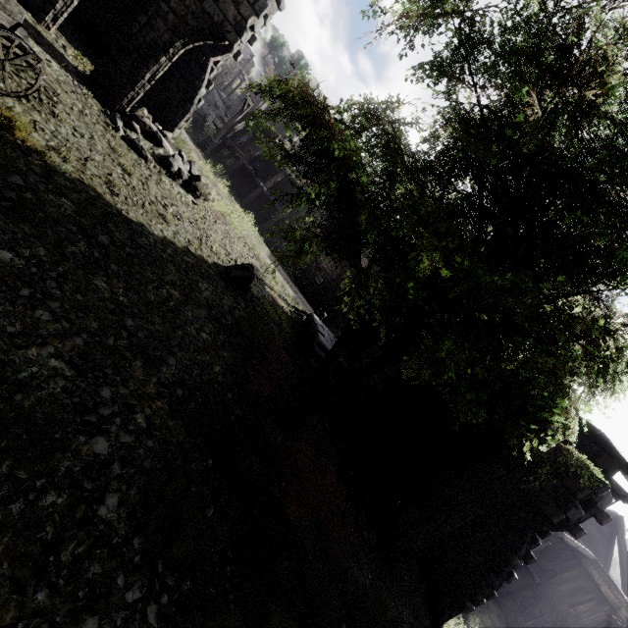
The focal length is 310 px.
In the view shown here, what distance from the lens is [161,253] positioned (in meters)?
8.36

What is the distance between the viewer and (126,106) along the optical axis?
1073 centimetres

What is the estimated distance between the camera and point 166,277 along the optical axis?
7898 mm

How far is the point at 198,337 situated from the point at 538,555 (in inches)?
927

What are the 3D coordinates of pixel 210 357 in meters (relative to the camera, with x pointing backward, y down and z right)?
(-7.48, 1.04, -2.47)

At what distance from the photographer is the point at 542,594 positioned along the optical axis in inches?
667

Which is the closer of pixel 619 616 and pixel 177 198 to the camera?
pixel 177 198

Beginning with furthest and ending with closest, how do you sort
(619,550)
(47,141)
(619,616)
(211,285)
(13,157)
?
(619,550)
(619,616)
(211,285)
(47,141)
(13,157)

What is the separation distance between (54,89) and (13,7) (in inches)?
57.9

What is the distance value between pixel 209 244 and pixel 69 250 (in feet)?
20.8

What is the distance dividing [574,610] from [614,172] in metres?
21.9

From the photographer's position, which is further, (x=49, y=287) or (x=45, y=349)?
(x=49, y=287)

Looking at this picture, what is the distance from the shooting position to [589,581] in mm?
16203

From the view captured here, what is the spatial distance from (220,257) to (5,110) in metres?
6.53

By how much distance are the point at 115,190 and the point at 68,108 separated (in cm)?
280

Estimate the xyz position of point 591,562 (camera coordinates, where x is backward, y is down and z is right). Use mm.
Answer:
(-16688, 13220, 14732)

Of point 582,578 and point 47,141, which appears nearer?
point 47,141

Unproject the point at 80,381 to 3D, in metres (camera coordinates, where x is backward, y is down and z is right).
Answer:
(-4.41, 0.94, -3.27)

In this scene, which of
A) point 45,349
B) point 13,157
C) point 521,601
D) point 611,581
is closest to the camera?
point 45,349

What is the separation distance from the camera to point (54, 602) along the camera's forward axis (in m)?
2.90

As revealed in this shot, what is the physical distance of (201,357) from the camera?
281 inches

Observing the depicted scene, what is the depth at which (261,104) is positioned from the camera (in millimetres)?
49719

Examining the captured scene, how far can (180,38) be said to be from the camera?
10.1 m
